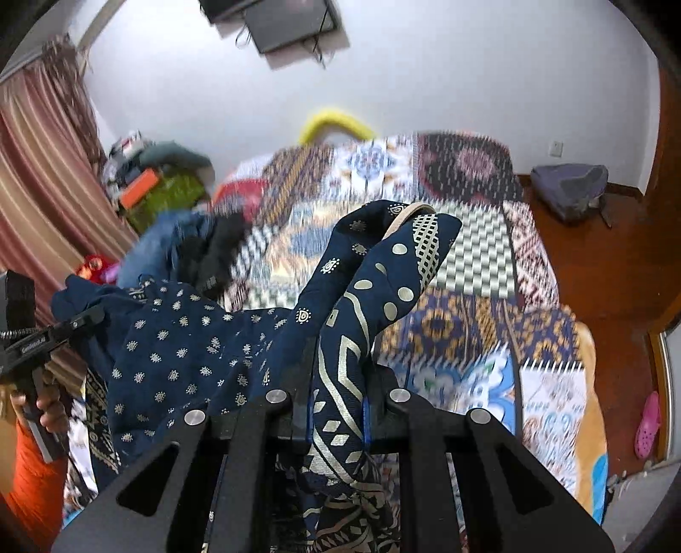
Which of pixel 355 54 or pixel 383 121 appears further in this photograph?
pixel 383 121

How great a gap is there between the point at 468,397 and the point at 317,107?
4.447ft

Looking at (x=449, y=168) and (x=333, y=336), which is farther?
(x=449, y=168)

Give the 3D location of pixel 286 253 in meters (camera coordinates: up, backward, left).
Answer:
(0.043, -0.417, 0.074)

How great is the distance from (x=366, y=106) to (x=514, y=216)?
3.280 feet

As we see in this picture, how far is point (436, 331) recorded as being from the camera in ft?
1.01

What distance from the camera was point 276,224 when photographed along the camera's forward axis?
0.53 meters

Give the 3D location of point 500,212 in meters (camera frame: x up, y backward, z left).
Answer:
(0.129, -0.418, -0.322)

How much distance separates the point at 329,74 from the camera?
0.96 m

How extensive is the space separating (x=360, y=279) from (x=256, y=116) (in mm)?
1478

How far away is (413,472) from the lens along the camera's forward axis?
1.78 inches

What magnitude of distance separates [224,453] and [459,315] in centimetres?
32.5

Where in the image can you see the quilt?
(468,323)

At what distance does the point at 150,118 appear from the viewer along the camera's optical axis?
1.21 metres

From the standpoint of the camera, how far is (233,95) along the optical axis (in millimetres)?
1102

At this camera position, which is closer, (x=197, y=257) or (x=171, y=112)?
(x=197, y=257)

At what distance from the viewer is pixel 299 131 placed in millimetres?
1252

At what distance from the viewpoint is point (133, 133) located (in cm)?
118.7
